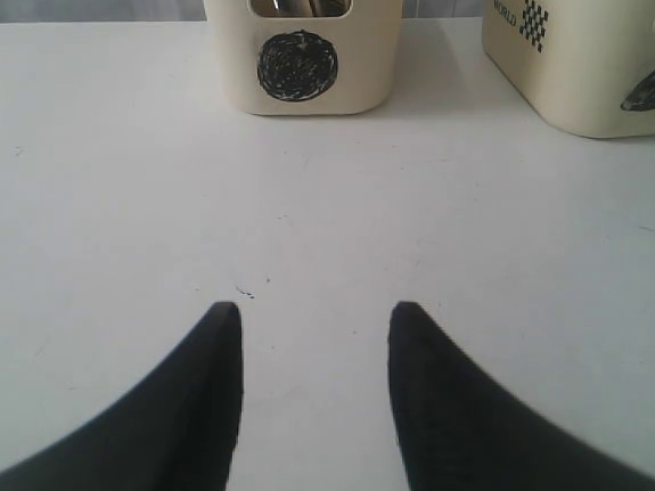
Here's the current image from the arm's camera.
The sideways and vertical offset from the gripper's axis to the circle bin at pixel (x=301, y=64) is one centimetre left and one centimetre up.
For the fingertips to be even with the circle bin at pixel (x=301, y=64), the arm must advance thirty-seven centimetres.
